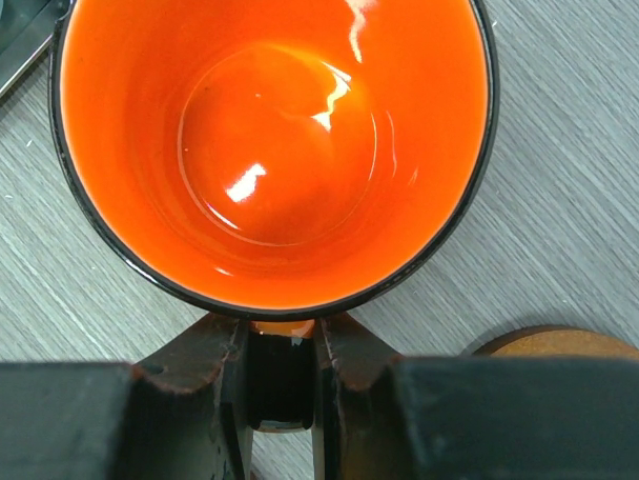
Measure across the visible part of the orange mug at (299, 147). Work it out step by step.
Physical span ≈ 8.7 cm
Opposite edges: (57, 147), (490, 147)
Apparent span = 490 - 57 = 433 px
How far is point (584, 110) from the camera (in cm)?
19.8
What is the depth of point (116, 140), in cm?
10.7
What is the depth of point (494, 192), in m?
0.197
